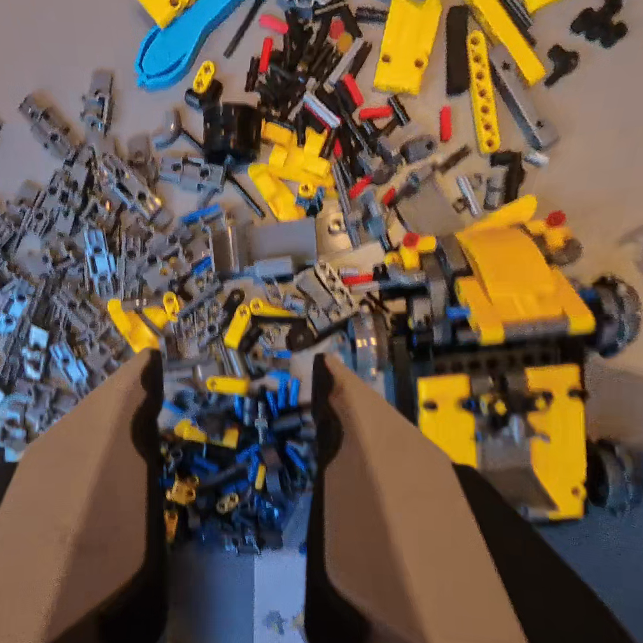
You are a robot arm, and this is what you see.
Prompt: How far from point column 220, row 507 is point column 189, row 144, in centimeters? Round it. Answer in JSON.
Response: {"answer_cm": 21}

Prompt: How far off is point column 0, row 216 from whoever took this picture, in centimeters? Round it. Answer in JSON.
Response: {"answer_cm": 29}

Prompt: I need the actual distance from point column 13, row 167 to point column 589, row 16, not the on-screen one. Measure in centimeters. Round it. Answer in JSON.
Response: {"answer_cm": 30}

